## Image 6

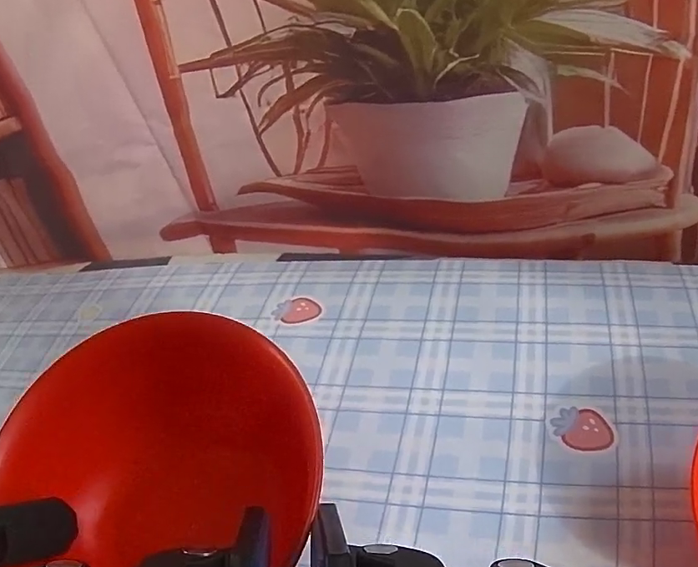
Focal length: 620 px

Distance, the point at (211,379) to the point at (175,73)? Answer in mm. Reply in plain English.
About 342 millimetres.

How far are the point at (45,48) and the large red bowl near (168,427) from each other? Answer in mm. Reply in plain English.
My estimate is 397 millimetres.

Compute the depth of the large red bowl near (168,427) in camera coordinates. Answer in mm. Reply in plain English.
Maybe 190 millimetres.

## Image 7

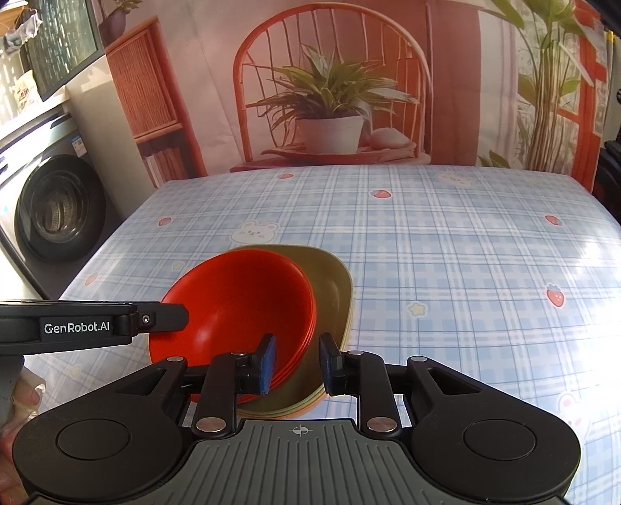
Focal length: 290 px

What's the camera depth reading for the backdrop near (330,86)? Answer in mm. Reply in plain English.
It's about 495 millimetres away.

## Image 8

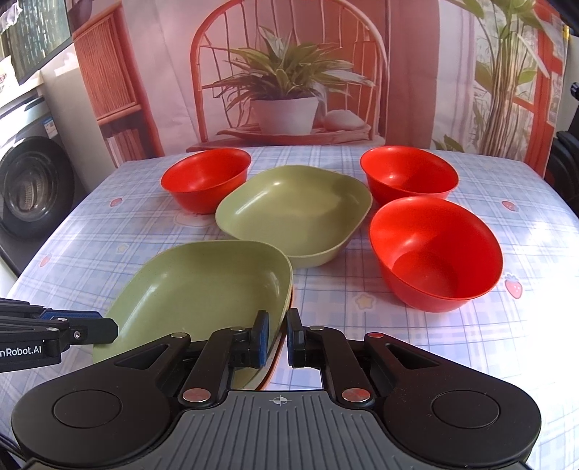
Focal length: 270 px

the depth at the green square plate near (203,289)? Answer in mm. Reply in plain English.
Maybe 195 millimetres.

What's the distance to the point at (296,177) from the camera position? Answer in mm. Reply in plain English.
Its depth is about 328 millimetres.

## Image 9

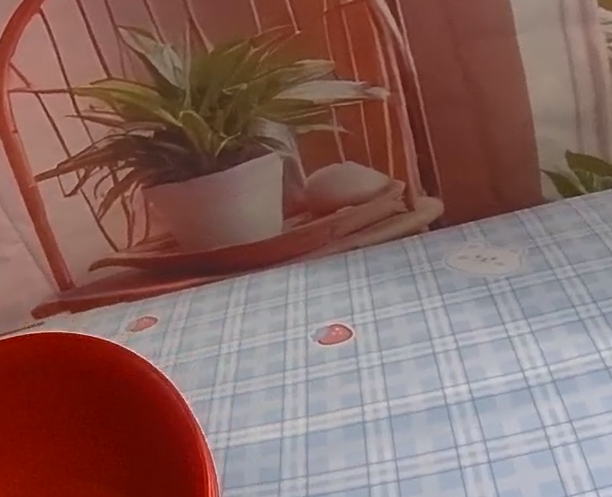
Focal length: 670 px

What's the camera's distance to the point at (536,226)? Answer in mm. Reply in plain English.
Roughly 551 millimetres from the viewpoint.

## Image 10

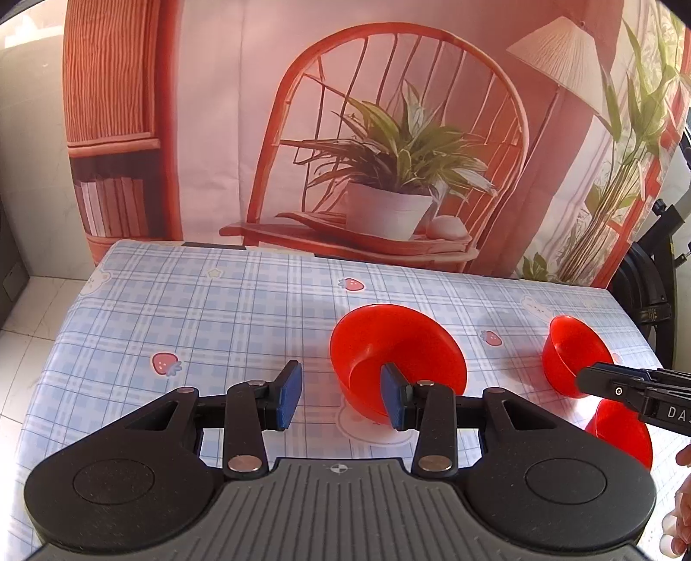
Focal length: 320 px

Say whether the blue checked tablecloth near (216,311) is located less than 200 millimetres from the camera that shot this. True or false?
false

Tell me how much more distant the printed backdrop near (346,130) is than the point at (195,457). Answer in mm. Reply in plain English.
by 340 millimetres

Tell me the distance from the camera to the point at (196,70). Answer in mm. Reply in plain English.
308 millimetres.

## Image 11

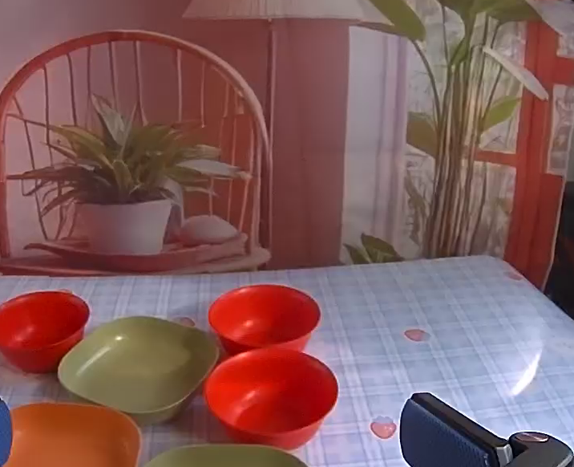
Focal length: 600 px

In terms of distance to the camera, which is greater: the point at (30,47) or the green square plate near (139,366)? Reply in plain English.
The more distant is the point at (30,47).

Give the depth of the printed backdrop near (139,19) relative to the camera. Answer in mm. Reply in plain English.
Close to 756 millimetres.

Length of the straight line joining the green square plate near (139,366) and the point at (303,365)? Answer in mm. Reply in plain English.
Looks like 181 millimetres.

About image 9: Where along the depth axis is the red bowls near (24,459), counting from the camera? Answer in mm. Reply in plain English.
It's 181 millimetres away.

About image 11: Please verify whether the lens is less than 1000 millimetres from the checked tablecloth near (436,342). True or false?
true

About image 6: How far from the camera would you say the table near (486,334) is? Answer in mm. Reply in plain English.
The depth is 334 millimetres.

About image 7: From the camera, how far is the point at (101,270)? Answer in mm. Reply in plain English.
I'd say 391 millimetres.

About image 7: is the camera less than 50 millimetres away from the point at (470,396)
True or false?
false

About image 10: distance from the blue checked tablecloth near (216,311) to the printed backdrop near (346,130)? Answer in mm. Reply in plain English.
About 285 millimetres apart.

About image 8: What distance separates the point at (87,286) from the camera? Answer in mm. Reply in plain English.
Its depth is about 267 millimetres.

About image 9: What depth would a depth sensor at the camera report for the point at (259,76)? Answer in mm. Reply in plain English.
Its depth is about 632 millimetres.

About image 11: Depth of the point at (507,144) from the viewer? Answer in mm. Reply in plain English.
I'd say 901 millimetres.

